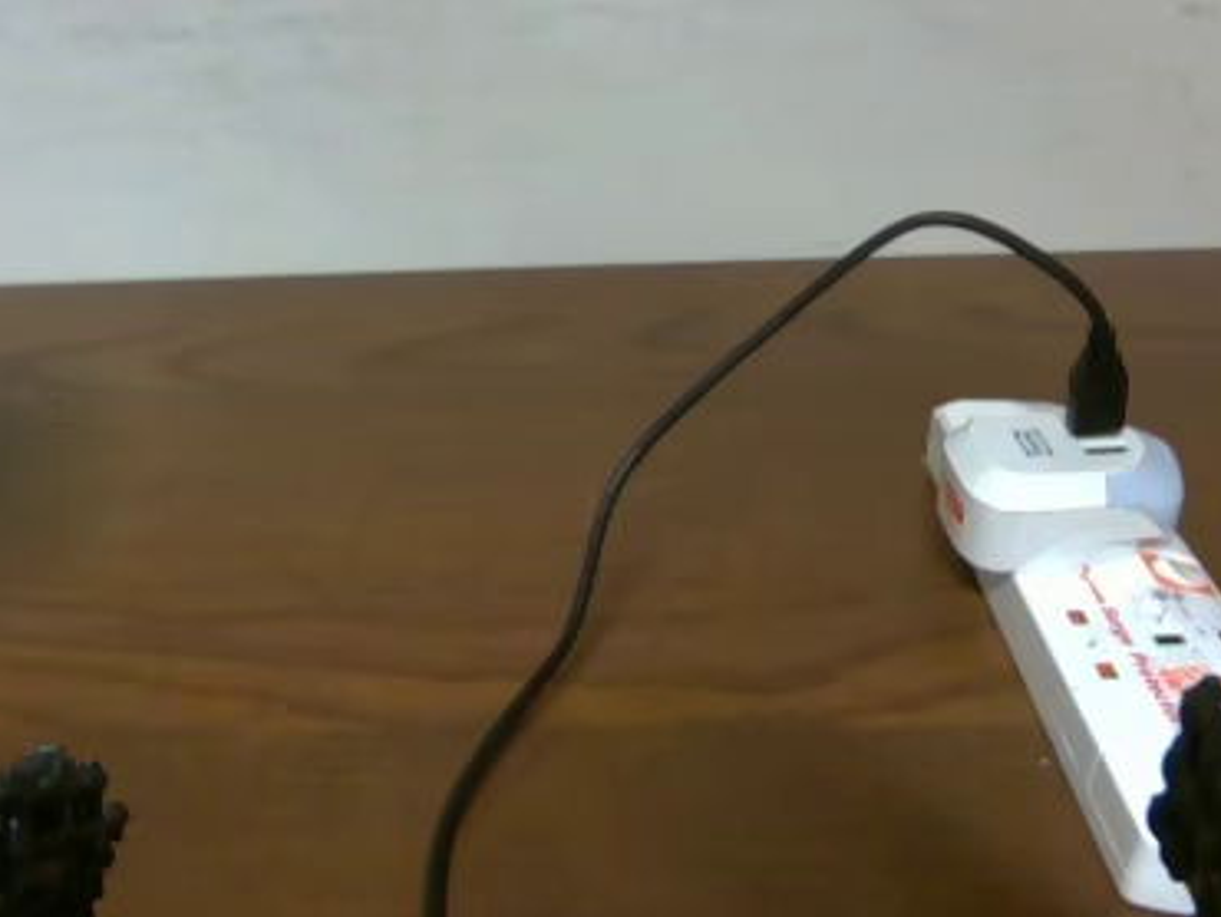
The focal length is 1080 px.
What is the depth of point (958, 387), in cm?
48.7
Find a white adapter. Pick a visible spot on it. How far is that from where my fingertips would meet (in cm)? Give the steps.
Where the fingertips would meet: pixel (592, 820), depth: about 9.5 cm
White adapter: pixel (1060, 503), depth: about 32.4 cm
Forward = object depth - fingertip depth = 32.4 - 9.5 = 22.9 cm
Right of the fingertips: about 14.2 cm
Down from the fingertips: about -1.2 cm
Straight-line distance = sqrt(forward^2 + right^2 + down^2) = sqrt(22.9^2 + 14.2^2 + (-1.2)^2) = 27.0 cm
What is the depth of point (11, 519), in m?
0.429
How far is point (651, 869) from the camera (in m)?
0.279
